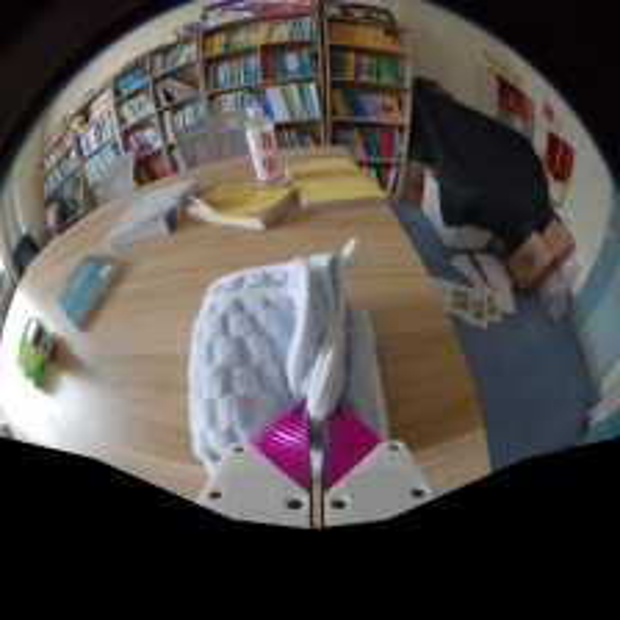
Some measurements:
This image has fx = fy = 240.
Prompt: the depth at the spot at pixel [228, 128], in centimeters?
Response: Approximately 97.4 centimeters.

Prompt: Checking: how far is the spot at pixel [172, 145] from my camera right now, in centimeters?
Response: About 131.6 centimeters from the camera.

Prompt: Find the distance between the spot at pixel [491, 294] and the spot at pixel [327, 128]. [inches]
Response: 61.4 inches or so.

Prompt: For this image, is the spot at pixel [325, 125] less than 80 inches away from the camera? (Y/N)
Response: Y.

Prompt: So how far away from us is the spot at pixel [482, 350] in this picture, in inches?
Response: Around 39.6 inches.

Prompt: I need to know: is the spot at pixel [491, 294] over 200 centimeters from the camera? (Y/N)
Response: N.

